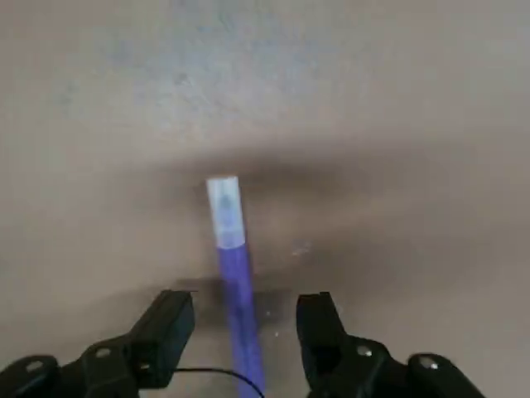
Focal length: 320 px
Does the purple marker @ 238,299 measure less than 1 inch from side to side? yes
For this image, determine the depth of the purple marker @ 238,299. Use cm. 17.3 centimeters
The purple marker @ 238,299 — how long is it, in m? 0.116 meters
